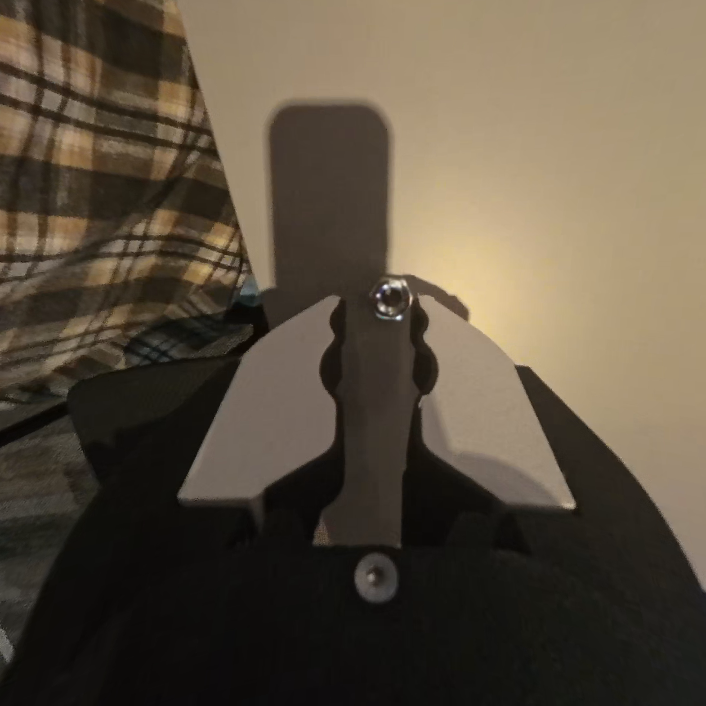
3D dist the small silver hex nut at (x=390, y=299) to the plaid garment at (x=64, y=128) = 15.9 centimeters
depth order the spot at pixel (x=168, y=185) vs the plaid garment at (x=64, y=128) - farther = the spot at pixel (x=168, y=185)
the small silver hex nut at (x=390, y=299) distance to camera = 14.0 centimeters
